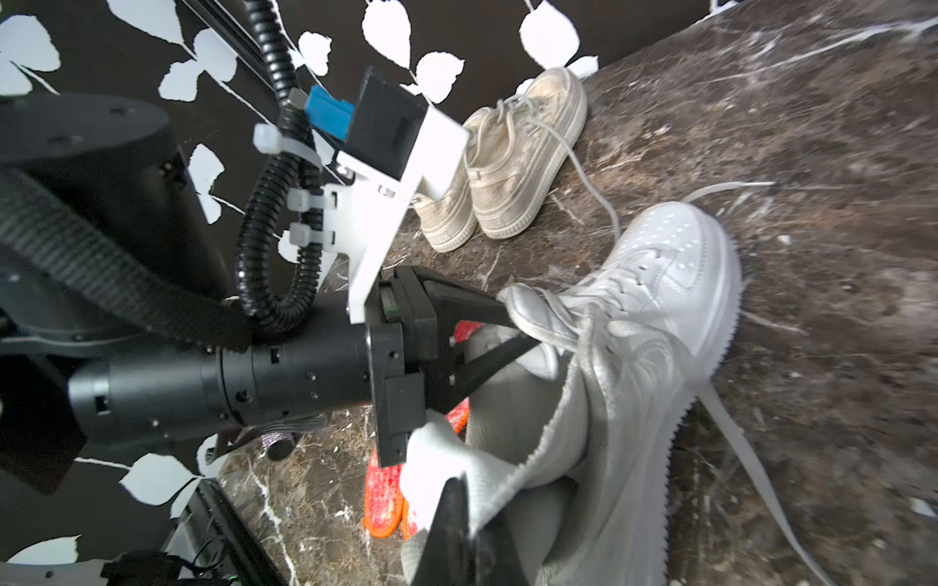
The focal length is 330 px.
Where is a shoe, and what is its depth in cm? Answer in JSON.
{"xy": [513, 169], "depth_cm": 37.3}
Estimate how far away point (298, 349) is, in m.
0.134
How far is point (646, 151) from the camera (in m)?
0.353
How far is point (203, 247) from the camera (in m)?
0.114
